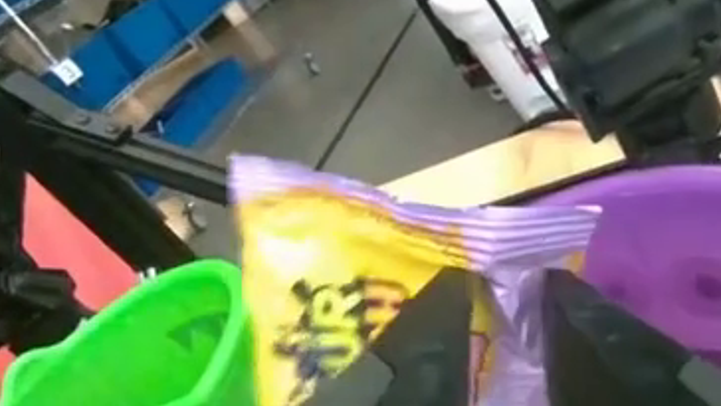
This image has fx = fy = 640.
viewer distance to point column 133, row 80 (meters): 3.58
distance from camera to point column 96, row 66 (meters): 3.45
point column 426, row 131 camera range (meters): 2.66
farther from lens, point column 438, row 391 or point column 323, row 185: point column 323, row 185
point column 506, row 74 distance to camera (meters): 2.11
sensor-to-point column 286, row 333 distance (meters): 0.11
range point column 133, row 80 to point column 426, row 131 (meters): 1.77
